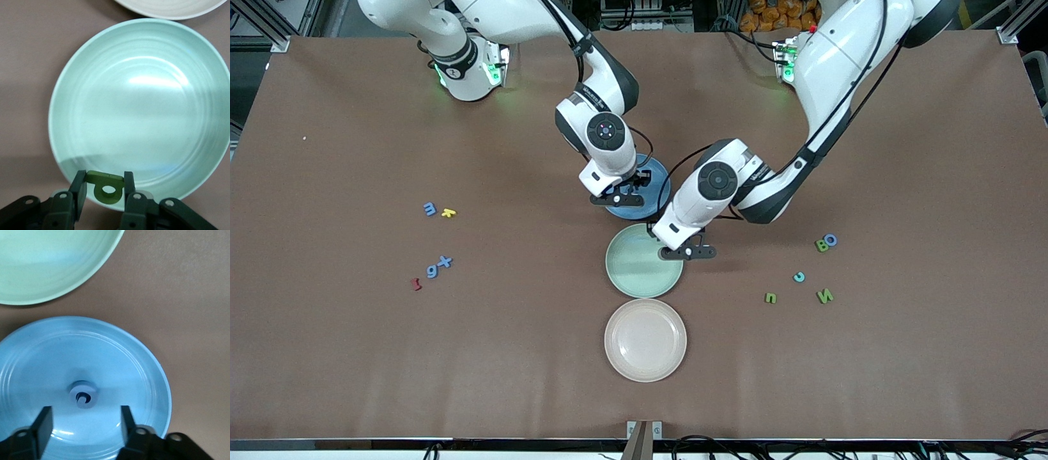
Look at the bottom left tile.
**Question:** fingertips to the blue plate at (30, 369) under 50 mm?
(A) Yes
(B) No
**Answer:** (B) No

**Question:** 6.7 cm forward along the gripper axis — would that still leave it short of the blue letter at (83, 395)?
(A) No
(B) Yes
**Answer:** (A) No

